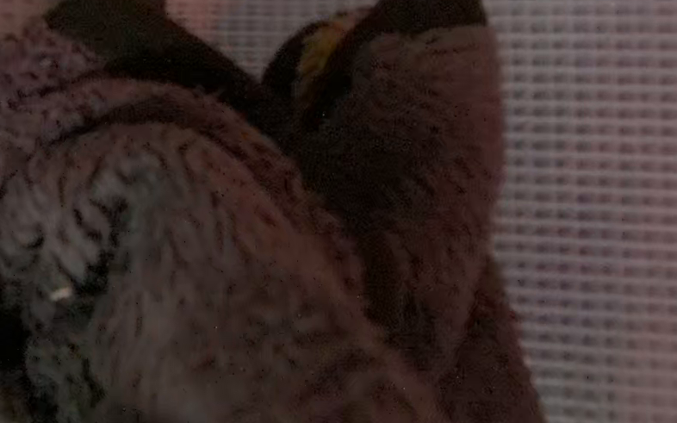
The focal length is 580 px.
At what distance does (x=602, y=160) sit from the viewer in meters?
0.121

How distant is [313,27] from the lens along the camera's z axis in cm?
10.7

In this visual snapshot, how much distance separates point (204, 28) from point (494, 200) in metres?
0.056

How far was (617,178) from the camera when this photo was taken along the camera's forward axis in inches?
4.78

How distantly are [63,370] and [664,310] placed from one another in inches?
4.03

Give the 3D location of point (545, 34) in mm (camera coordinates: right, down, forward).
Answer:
(36, -31, 116)

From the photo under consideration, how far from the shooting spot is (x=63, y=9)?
0.277 ft

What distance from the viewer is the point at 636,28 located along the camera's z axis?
119mm

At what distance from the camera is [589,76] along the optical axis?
119mm

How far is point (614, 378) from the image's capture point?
0.411 ft

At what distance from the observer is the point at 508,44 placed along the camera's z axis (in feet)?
0.380

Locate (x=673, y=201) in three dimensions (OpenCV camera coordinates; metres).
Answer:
(0.055, -0.004, 0.123)

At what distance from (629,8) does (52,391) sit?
0.113 metres

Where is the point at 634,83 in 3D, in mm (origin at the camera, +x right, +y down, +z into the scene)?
(50, -23, 120)

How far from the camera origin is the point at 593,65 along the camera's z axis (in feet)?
0.389
